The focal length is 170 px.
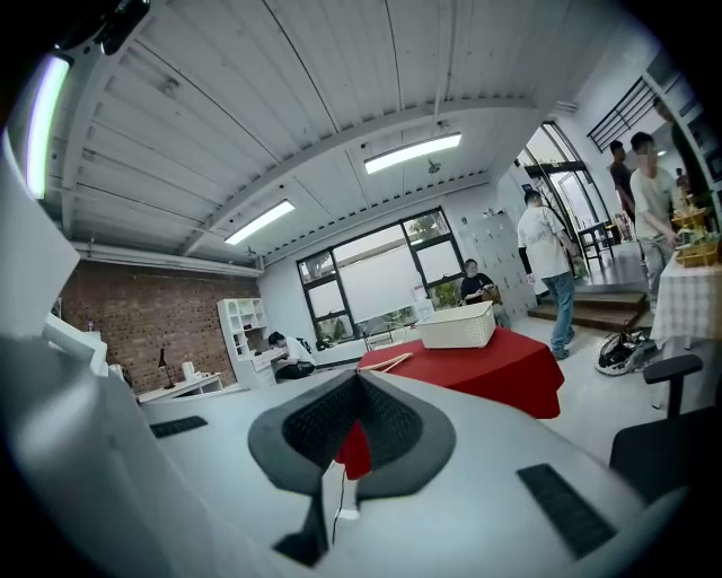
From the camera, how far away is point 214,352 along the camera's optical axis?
244.8cm

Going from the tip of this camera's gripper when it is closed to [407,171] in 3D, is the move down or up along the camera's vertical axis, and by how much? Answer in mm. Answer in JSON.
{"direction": "up", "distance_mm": 1953}

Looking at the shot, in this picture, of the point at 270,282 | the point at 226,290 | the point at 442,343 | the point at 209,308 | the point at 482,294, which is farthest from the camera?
the point at 270,282

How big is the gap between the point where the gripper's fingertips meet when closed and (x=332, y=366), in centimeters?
387.3

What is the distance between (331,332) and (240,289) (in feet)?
7.678

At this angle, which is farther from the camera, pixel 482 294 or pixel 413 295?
pixel 413 295

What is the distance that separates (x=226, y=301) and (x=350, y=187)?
3032mm

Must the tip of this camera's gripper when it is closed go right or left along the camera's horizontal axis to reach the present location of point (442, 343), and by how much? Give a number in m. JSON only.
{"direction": "right", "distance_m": 0.414}

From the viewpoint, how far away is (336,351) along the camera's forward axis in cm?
353.9

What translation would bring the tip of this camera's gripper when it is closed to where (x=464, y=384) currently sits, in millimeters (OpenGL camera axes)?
(341, -257, -340)

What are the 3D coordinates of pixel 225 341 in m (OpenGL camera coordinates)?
(-2.561, -1.052, -2.693)

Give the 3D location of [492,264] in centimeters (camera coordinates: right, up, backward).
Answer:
(225.2, 36.9, -243.5)

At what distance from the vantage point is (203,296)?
2572 mm

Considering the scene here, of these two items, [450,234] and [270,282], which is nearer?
[450,234]

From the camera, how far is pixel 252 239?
9.832 ft

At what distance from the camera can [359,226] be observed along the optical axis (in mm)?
3601

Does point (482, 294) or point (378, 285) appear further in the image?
point (378, 285)

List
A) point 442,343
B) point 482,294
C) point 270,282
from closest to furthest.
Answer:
point 442,343 < point 482,294 < point 270,282

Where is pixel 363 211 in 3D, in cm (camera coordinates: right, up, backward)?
(10.2, 154.8, -335.1)

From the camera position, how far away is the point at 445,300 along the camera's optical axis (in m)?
3.317

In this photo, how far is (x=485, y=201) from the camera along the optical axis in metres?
2.870

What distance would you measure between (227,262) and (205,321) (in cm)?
152.5

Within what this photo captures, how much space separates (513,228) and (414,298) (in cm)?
225.1

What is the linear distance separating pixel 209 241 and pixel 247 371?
236.5 cm

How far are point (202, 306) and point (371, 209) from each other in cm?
380.5

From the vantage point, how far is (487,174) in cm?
273.4

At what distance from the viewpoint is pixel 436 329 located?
773mm
